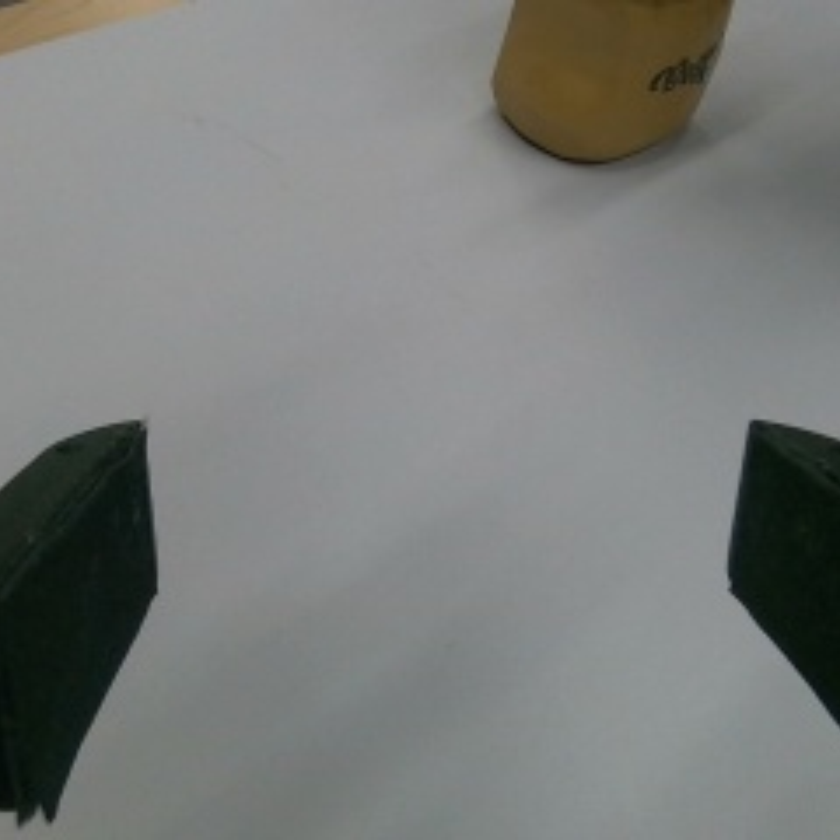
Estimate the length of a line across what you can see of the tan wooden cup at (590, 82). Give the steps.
True size ≈ 7.9 cm
Edges: (495, 82), (708, 82)
Size in pixels = 708 − 495 = 213 px
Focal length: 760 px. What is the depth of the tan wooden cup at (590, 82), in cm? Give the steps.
Depth = focal length × true size ÷ size in pixels = 760 × 7.9 ÷ 213 = 28.2 cm
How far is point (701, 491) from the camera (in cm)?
20.2
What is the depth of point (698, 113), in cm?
31.7
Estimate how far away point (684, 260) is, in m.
0.26
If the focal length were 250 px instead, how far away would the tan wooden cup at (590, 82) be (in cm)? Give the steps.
Depth = focal length × true size ÷ size in pixels = 250 × 7.9 ÷ 213 = 9.3 cm
